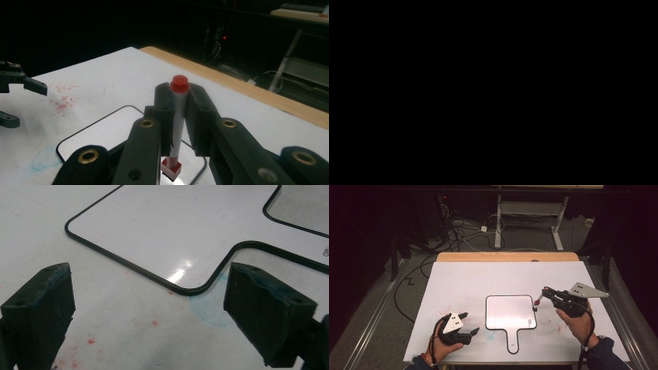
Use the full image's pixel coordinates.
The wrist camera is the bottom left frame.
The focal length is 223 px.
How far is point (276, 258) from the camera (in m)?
0.19
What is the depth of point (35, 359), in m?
0.08
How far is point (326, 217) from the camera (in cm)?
21.4
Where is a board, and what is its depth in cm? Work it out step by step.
Position in the image: (188, 215)
Opposite edges: (67, 232), (320, 232)
Span in pixels = 320 - 67 = 253 px
Physical span ≈ 23.5 cm
Depth = focal length × physical span / span in pixels = 223 × 23.5 / 253 = 20.7 cm
